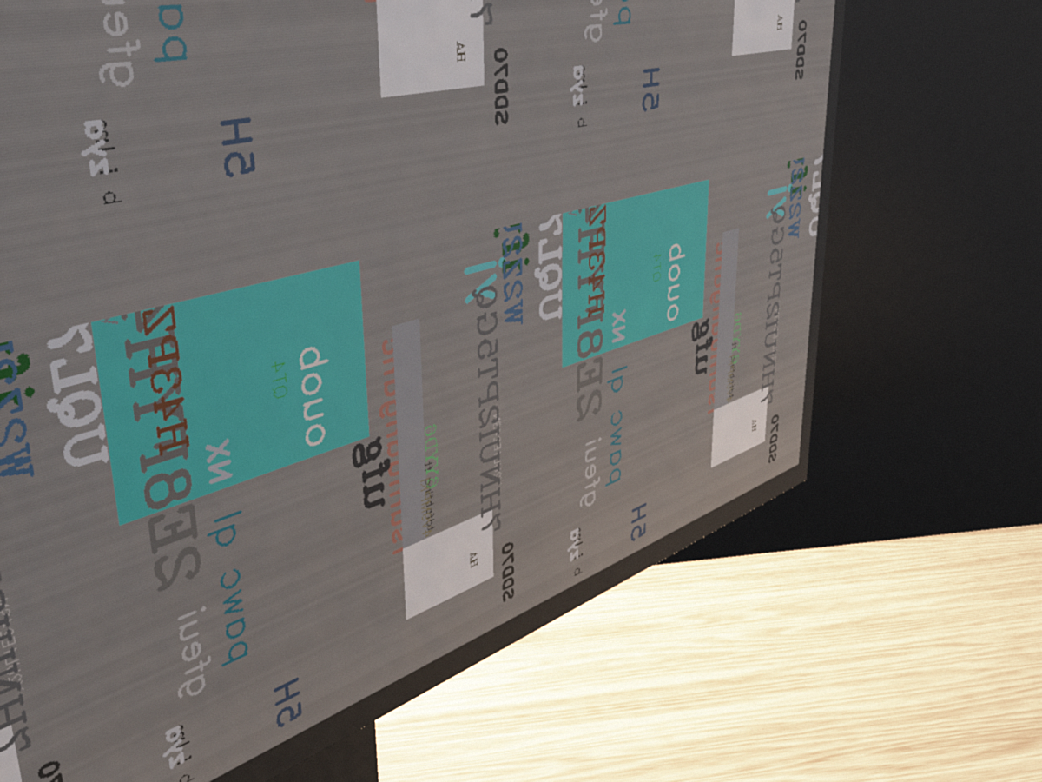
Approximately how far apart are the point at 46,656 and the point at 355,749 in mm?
132

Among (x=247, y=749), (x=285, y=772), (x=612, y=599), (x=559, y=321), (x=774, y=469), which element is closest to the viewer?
(x=247, y=749)

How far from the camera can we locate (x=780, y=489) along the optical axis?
0.550 m

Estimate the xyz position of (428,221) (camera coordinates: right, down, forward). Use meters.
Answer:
(-0.027, -0.050, 0.357)

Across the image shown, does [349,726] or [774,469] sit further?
[774,469]

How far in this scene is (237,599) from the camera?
0.340 metres

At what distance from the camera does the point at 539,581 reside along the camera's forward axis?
438 mm

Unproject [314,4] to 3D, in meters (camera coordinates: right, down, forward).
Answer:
(-0.053, -0.100, 0.311)

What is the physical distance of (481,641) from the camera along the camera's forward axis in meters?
0.423

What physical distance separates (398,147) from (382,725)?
362 mm

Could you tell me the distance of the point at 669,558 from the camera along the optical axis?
103.9cm

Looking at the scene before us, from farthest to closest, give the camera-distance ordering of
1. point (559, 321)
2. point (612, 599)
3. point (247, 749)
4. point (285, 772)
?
point (612, 599) > point (559, 321) > point (285, 772) > point (247, 749)

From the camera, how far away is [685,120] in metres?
0.434

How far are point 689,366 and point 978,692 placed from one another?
0.955ft

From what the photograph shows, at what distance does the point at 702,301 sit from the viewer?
1.539ft

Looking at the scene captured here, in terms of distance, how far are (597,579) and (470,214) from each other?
6.51 inches

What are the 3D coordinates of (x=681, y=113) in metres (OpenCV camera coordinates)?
(0.057, -0.099, 0.431)

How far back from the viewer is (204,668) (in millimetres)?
337

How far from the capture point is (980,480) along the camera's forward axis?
107.5 cm

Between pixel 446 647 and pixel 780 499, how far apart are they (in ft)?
2.225

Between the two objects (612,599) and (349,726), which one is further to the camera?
(612,599)

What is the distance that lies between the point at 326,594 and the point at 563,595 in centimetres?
11.6

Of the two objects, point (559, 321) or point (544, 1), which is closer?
point (544, 1)
